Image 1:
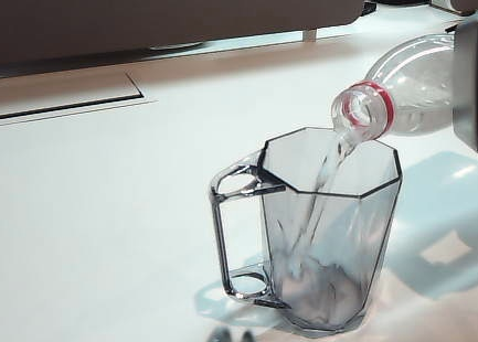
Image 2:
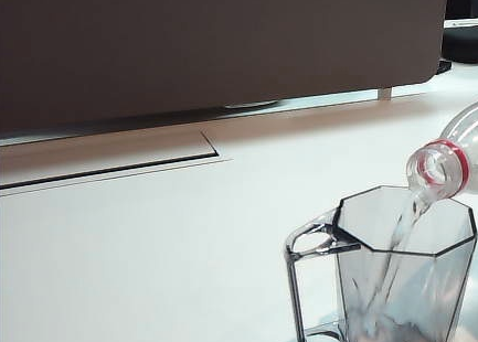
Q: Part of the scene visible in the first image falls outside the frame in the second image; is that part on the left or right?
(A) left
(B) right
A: (B) right
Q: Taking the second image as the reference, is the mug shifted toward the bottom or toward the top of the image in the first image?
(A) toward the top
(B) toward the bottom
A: (A) toward the top
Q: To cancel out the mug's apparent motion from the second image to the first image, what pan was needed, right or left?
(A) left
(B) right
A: (A) left
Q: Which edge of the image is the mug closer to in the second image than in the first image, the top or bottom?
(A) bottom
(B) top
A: (A) bottom
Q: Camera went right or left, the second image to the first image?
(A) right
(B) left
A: (A) right
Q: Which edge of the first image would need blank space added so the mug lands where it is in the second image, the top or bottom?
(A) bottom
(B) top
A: (B) top
